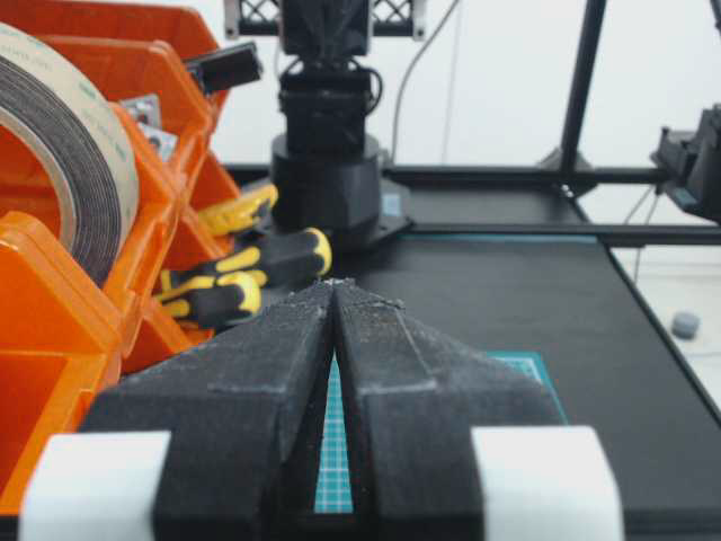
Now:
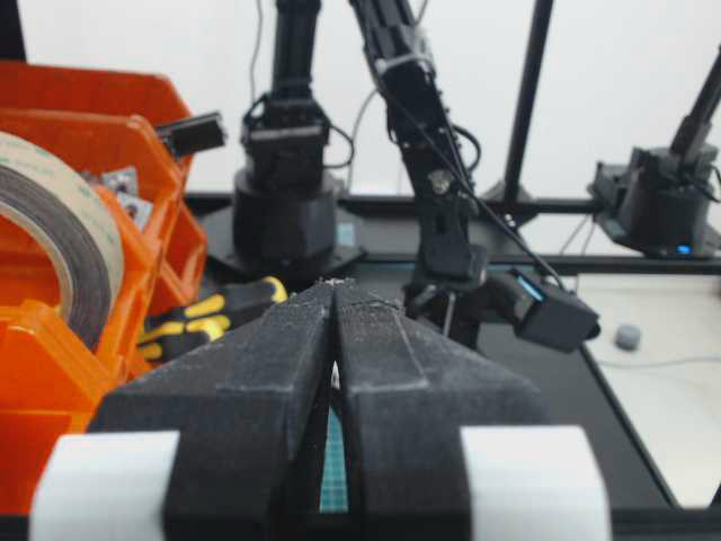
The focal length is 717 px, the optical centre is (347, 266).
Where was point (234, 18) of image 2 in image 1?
out of view
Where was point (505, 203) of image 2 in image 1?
[562, 173]
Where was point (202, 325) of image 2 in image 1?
[235, 279]
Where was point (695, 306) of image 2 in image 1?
out of view
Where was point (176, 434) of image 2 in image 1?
on the gripper
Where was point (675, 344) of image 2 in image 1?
out of view
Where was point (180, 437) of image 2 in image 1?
on the gripper
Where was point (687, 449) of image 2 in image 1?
out of view
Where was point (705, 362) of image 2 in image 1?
out of view
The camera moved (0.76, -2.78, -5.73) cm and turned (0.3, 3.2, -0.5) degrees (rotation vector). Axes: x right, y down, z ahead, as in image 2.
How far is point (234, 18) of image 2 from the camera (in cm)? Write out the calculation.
Same point in image 1: out of view, so can't triangulate
Estimated depth ≈ 154.0 cm
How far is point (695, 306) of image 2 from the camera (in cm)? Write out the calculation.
Same point in image 1: out of view, so can't triangulate
Estimated depth ≈ 206.7 cm
